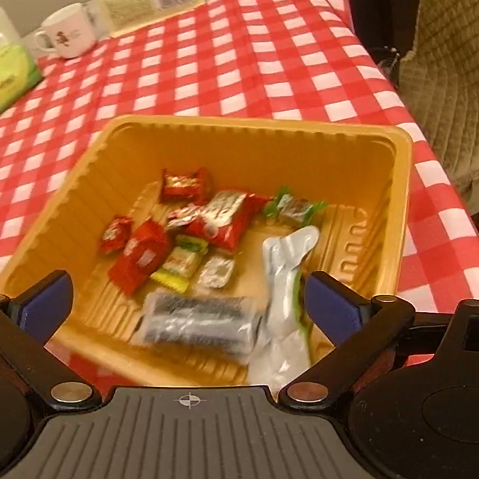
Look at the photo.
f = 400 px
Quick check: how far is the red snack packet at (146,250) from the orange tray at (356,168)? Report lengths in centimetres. 17.4
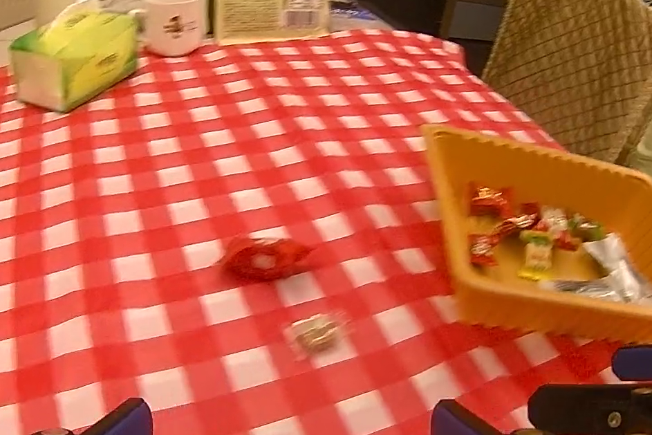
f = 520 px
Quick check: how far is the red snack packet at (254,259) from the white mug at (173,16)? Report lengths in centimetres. 43.6
